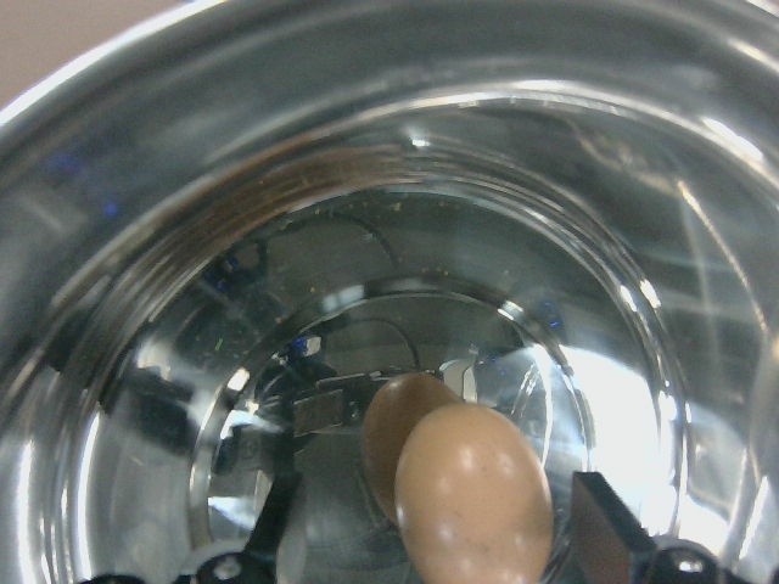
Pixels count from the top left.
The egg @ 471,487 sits 1.2 in from the gripper's fingertips.
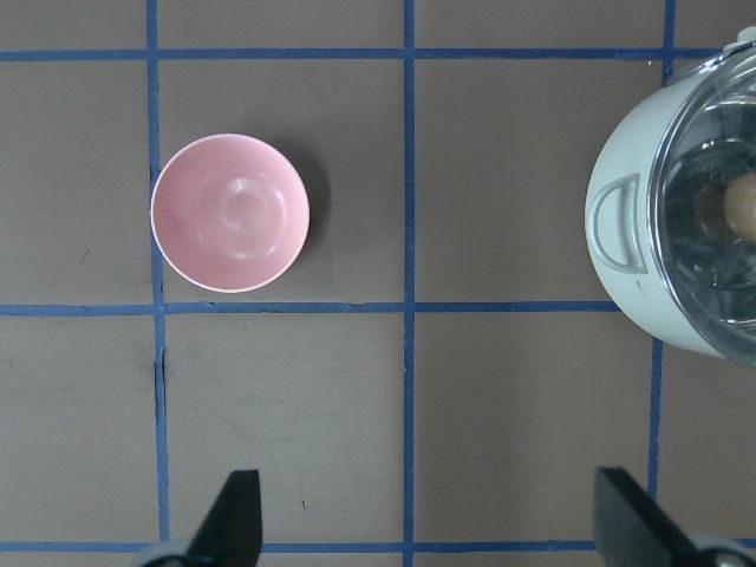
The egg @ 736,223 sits 17.0 in from the gripper's fingertips.
